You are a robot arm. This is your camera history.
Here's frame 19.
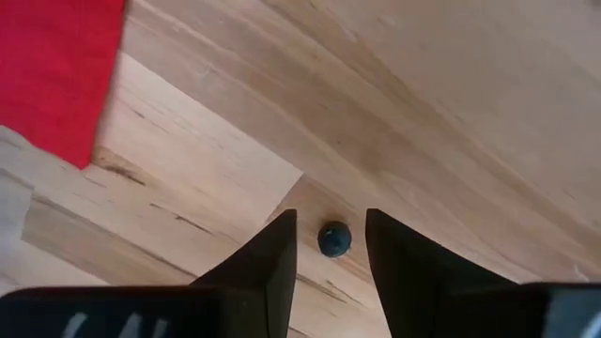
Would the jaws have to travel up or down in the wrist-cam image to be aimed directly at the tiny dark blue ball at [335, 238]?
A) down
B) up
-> A
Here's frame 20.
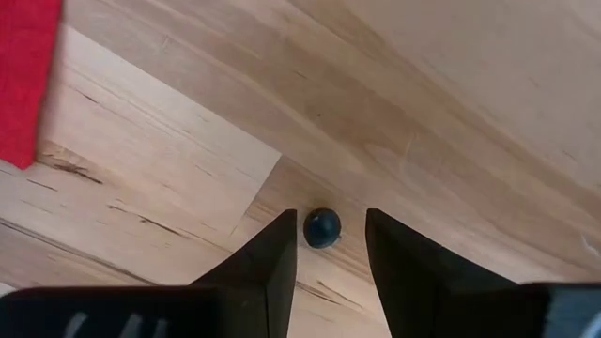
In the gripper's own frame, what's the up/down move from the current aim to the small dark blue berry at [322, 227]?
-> Down: 0.3 inches
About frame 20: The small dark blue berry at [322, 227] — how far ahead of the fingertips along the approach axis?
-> 0.3 inches
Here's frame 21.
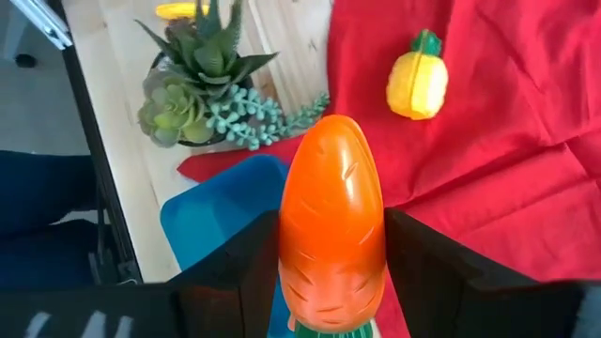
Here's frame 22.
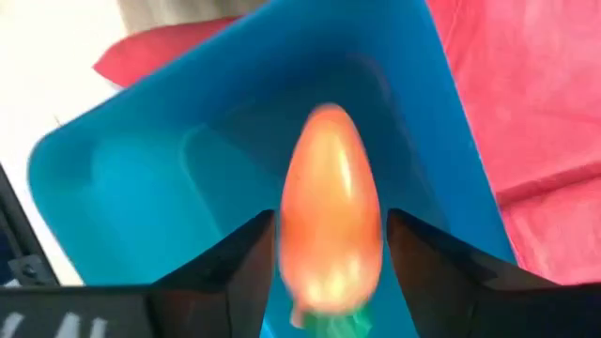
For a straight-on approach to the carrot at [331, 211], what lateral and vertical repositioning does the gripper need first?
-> Left: 0.1 inches, up: 0.4 inches
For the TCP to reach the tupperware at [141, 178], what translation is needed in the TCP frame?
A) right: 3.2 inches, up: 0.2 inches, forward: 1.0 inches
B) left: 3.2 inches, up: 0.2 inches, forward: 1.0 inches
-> B
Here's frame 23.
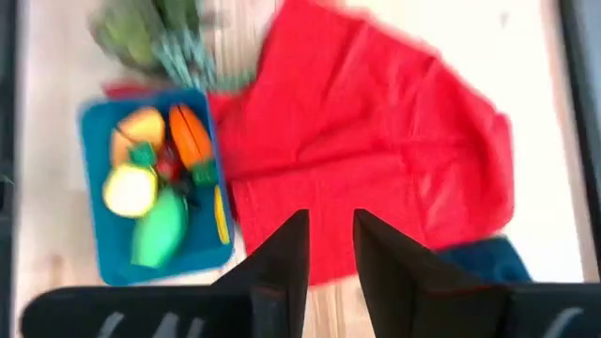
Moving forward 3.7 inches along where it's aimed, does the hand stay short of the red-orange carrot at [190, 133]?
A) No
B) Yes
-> B
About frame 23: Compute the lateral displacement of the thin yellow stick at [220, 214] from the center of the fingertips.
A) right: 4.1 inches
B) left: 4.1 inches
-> B
